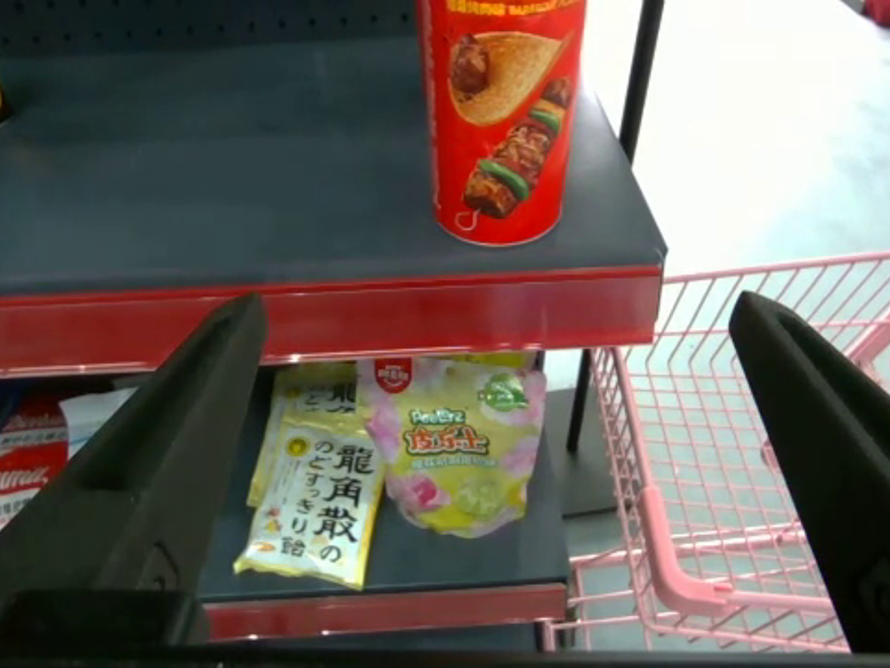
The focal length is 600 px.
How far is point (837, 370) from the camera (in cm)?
9.9
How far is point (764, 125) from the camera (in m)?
2.18
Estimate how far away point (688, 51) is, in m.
2.50
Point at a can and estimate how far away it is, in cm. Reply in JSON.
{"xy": [501, 45], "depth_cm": 22.5}
